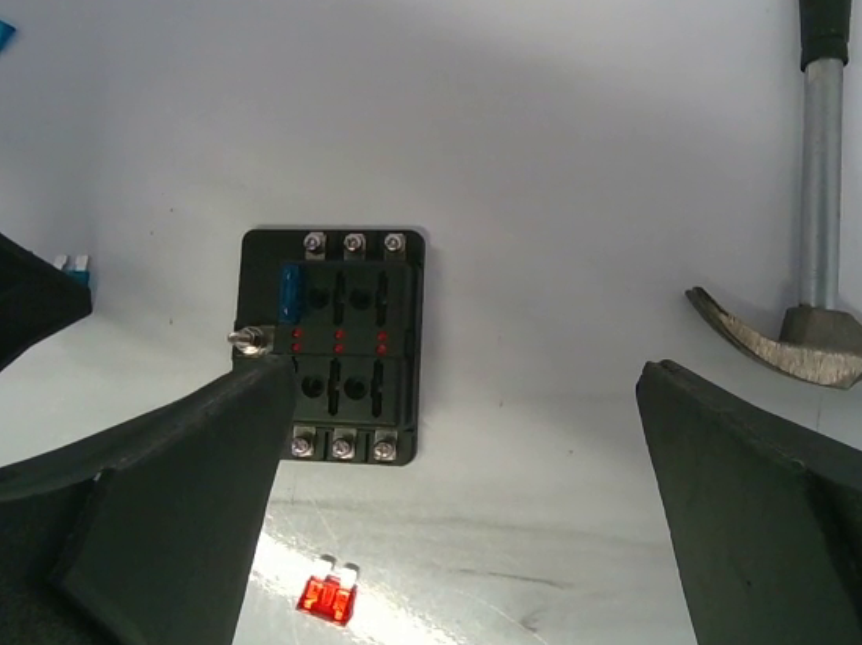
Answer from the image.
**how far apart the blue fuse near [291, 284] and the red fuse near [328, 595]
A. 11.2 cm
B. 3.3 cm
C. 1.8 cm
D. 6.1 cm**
A

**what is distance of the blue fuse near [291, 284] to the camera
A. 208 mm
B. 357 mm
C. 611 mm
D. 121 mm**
A

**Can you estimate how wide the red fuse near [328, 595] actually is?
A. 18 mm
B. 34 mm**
A

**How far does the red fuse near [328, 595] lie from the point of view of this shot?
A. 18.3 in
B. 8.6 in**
B

